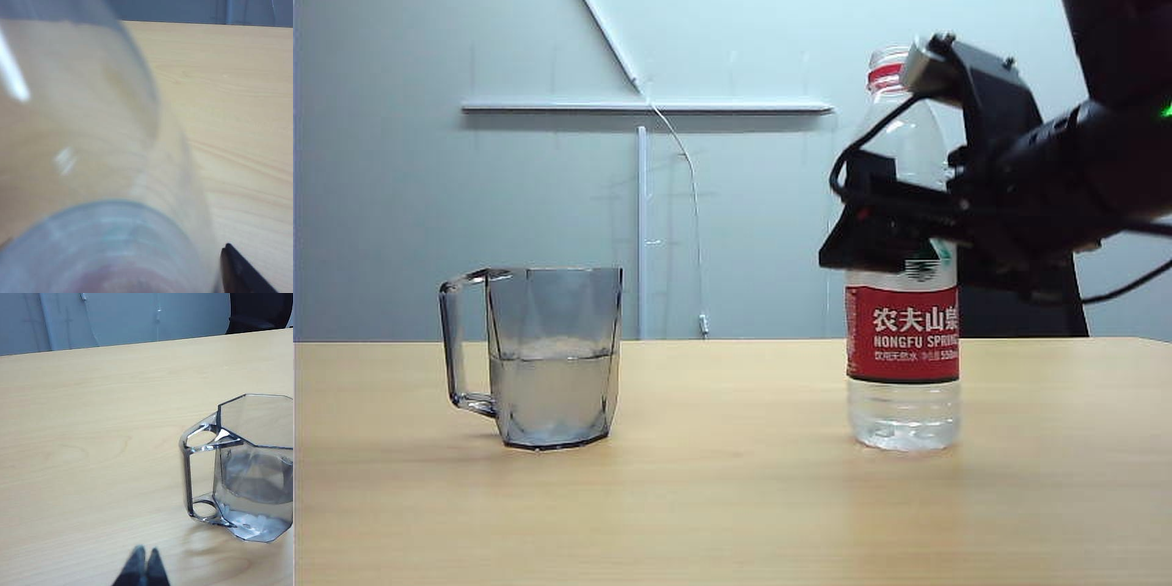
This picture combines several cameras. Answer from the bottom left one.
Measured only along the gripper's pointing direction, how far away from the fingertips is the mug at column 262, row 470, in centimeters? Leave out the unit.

10.7

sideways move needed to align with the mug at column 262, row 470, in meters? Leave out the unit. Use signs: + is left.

-0.067

